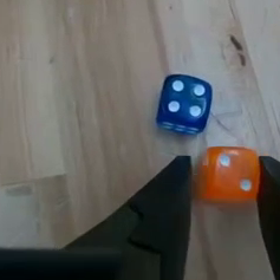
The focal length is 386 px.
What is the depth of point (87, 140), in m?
0.111
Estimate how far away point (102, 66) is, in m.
0.117
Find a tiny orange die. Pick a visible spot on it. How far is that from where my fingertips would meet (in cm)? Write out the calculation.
Where the fingertips would meet: pixel (226, 171), depth ≈ 10.9 cm
Tiny orange die: pixel (229, 175), depth ≈ 10.4 cm
Forward = object depth − fingertip depth = 10.4 − 10.9 = -0.5 cm
Right of the fingertips ≈ 0.0 cm
Down from the fingertips ≈ 0.0 cm
Straight-line distance = √(forward² + right² + down²) = √((-0.5)² + 0.0² + 0.0²) = 0.5 cm
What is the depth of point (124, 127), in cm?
11.3
